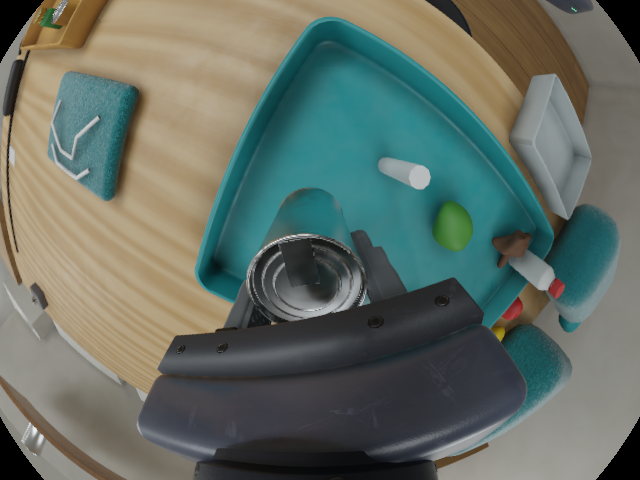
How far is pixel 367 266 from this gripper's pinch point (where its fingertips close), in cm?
5.6

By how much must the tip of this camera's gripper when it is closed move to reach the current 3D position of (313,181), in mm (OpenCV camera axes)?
(-4, -85, 118)

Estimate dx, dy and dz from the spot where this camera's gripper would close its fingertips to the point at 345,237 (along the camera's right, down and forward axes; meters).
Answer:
(0.016, -0.012, -0.050)

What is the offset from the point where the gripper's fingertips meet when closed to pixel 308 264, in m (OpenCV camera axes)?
(-0.001, 0.000, -0.059)

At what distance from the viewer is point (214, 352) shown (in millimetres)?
61

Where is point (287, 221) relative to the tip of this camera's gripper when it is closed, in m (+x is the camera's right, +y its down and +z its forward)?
(-0.012, -0.020, -0.046)

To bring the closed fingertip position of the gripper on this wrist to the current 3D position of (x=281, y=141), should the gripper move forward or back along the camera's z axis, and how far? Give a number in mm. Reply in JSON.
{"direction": "forward", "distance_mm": 95}

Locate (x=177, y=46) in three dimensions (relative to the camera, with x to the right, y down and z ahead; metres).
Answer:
(-0.205, -0.279, 0.181)

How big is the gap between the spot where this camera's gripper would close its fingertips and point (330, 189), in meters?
0.145

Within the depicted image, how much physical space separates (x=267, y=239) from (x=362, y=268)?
0.151 feet

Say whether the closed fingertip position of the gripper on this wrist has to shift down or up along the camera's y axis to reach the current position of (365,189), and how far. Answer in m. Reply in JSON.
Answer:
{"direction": "up", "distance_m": 0.077}

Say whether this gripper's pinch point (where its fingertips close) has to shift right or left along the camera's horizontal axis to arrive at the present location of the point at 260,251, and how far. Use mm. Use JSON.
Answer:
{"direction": "left", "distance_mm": 21}

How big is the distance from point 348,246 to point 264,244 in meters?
0.038

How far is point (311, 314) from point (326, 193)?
100mm

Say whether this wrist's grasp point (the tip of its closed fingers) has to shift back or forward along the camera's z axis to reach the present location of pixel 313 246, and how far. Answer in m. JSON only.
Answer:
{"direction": "back", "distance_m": 0.061}

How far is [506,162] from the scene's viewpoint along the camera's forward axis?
217 millimetres

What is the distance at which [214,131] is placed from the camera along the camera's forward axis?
0.244 metres

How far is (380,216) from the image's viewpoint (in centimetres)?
29.5

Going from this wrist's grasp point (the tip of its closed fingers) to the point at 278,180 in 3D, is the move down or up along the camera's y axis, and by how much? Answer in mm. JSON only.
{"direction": "up", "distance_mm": 87}

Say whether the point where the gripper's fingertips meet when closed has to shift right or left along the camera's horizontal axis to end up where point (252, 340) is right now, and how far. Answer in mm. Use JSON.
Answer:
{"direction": "left", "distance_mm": 18}
